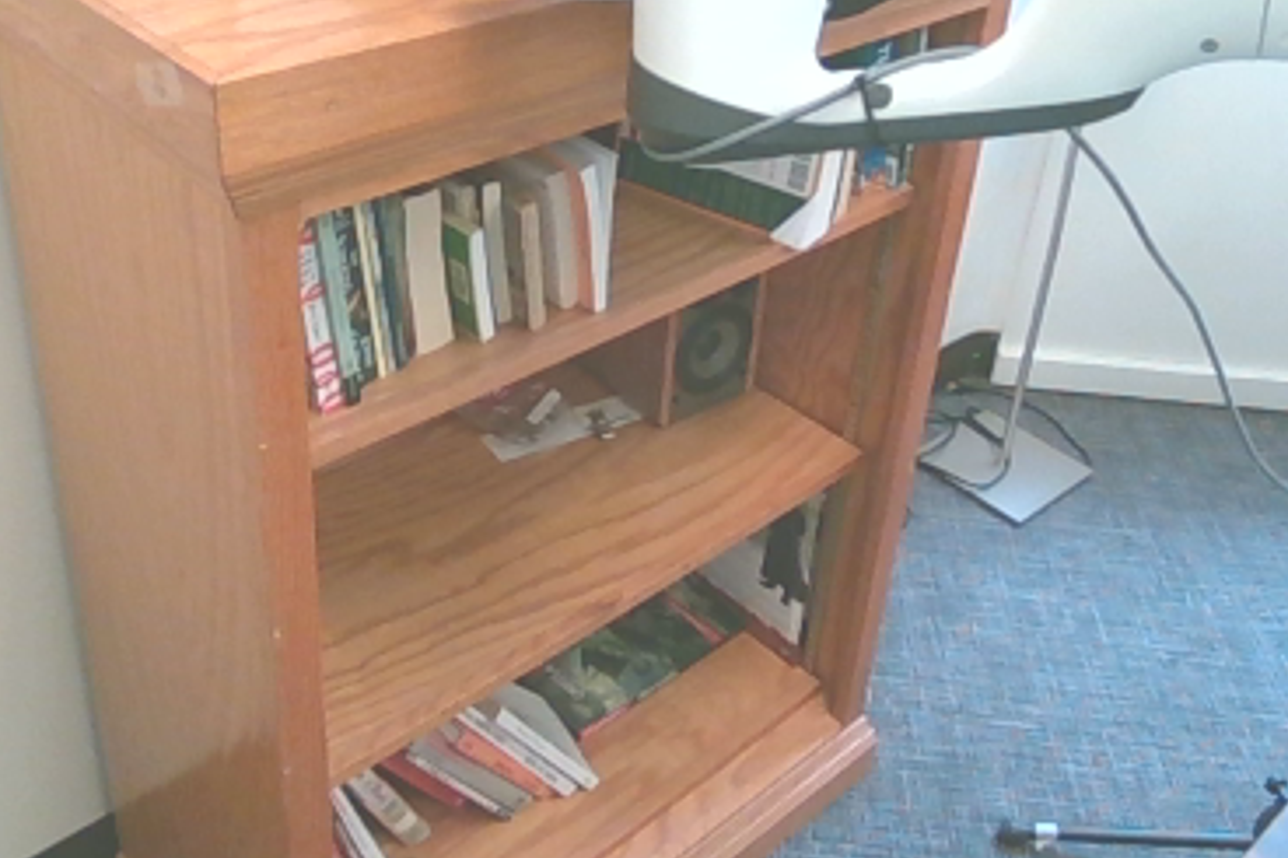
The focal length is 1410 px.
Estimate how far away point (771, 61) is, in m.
0.715
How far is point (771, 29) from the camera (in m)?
0.712
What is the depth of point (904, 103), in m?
0.683
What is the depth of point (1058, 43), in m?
0.633
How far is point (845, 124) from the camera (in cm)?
70.0
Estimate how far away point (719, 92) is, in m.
0.716
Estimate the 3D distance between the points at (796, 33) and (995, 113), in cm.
11.2
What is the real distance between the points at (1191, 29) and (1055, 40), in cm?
5.6
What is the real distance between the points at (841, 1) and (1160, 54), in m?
0.343
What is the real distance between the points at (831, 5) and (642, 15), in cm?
25.1
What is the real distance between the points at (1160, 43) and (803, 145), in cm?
17.5
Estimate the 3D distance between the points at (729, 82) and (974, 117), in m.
0.121
